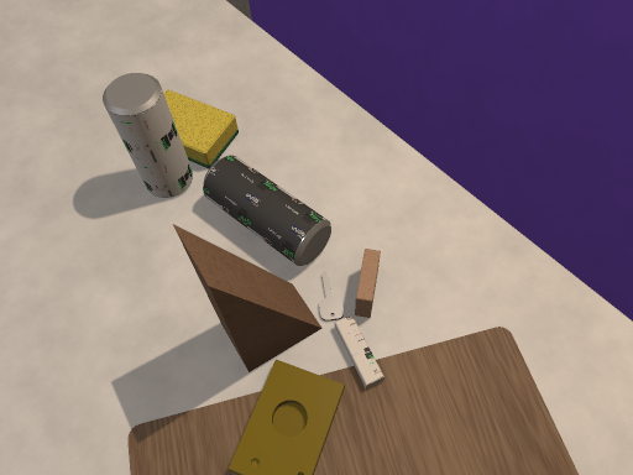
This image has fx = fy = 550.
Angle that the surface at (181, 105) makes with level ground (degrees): 0 deg
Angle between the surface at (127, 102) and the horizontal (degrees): 1 deg
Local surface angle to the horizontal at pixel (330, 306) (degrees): 0 deg
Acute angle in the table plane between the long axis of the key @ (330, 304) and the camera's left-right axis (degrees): 82 deg
